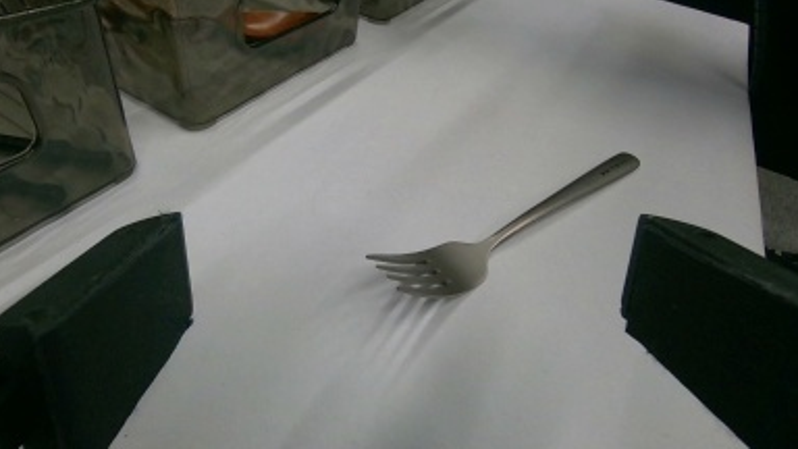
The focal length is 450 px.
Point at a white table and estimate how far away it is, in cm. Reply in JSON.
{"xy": [570, 86], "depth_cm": 30.9}
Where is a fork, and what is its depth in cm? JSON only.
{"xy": [487, 252], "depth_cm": 19.1}
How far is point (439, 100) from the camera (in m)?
0.274
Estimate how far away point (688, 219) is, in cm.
22.3
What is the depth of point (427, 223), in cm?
20.1
